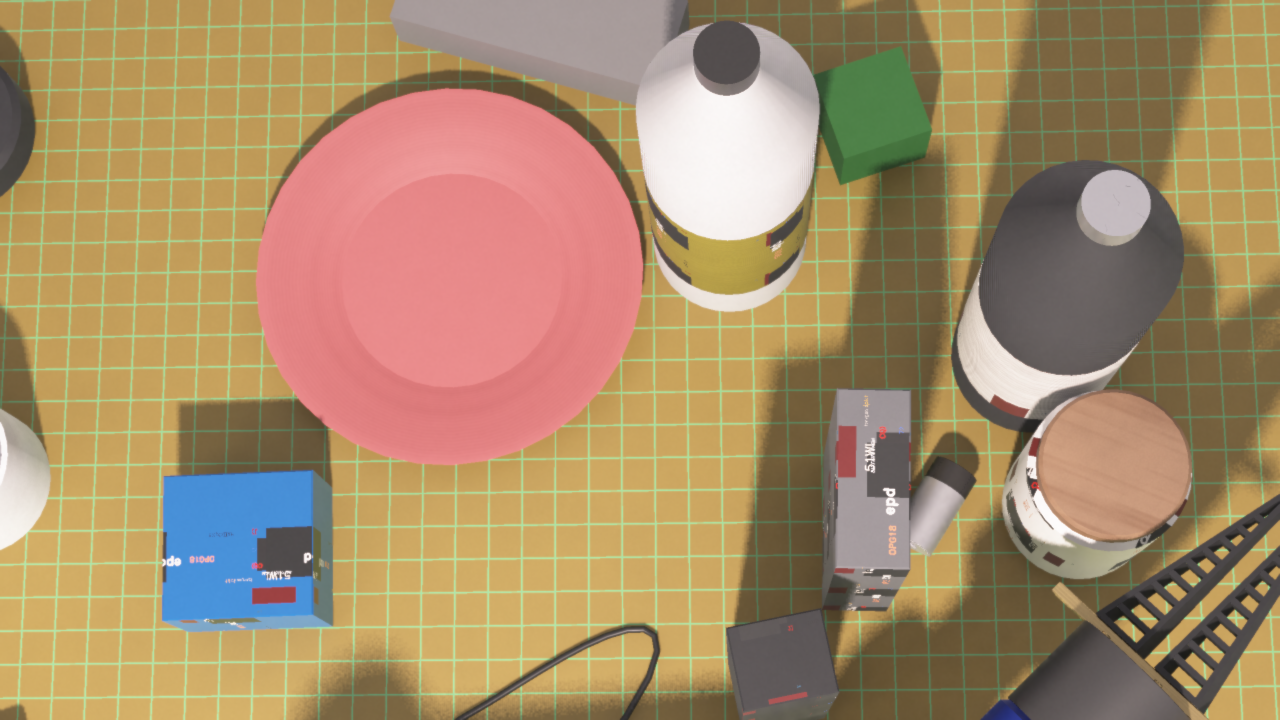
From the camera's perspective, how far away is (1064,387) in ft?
3.855

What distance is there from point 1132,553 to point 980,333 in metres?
0.140

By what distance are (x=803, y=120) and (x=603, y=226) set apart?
0.839 ft

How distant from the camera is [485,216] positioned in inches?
52.57

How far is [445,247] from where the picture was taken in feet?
4.371

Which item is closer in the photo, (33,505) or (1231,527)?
(1231,527)

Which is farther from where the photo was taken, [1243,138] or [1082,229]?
[1243,138]

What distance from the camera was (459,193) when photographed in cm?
133.9

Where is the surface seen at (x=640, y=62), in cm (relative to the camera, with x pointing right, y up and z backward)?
(0.0, 16.9, -131.4)

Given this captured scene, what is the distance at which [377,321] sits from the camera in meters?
1.325

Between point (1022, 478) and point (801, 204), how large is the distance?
0.599ft

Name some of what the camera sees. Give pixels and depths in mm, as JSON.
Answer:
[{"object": "jar", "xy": [1097, 483], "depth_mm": 1149}, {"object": "plate", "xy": [449, 276], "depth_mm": 1328}]

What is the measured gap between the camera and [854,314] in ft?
4.323

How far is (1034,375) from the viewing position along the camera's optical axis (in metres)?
1.161

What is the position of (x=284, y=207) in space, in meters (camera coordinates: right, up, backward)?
(-0.205, 0.088, -1.328)

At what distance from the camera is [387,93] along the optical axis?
1.358 m

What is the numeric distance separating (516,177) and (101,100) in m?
0.253
